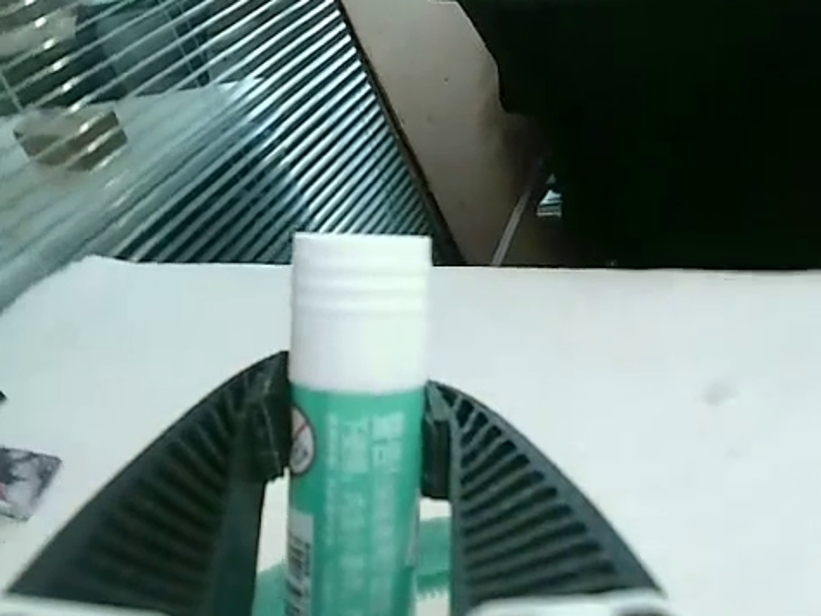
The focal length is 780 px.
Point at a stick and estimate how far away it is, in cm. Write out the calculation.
Position in the image: (356, 423)
Edges: (290, 456), (420, 459)
Size in pixels = √((420 − 290)² + (459 − 456)²) = 130 px
Real size ≈ 2.1 cm
Depth = focal length × real size / size in pixels = 780 × 2.1 / 130 = 12.6 cm
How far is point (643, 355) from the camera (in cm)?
38.2
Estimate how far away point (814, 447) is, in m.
0.324
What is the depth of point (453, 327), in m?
0.430
